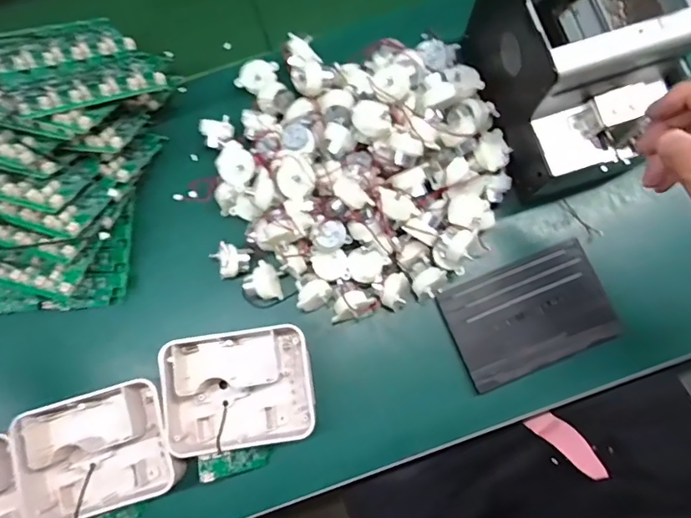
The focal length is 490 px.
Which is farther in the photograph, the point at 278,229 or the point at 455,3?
the point at 455,3

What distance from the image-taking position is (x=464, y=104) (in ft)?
1.486

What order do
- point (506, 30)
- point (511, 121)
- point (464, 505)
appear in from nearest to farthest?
point (506, 30), point (511, 121), point (464, 505)

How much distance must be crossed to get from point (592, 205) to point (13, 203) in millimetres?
544

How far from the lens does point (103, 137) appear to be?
0.441 metres

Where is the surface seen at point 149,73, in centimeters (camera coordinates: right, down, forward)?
(-18.1, -17.2, 45.3)

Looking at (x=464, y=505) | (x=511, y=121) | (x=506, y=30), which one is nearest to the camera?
(x=506, y=30)

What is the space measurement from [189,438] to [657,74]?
1.699ft

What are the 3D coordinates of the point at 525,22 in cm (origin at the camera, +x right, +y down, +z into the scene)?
(13.9, -18.2, 37.7)

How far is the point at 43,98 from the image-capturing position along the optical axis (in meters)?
0.407

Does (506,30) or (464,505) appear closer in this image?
(506,30)

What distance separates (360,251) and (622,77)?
0.893 feet

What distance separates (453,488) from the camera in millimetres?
522

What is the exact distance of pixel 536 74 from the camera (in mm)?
383

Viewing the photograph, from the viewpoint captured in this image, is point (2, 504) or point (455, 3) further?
point (455, 3)

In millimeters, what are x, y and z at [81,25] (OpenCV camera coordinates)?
(-266, -236, 495)

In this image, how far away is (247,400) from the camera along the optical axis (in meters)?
0.451

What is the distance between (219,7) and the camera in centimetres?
66.5

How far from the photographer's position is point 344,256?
46.1cm

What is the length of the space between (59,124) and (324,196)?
233mm

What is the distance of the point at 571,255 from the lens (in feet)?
1.556

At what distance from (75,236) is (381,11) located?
0.444 meters

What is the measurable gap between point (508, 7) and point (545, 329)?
282 mm
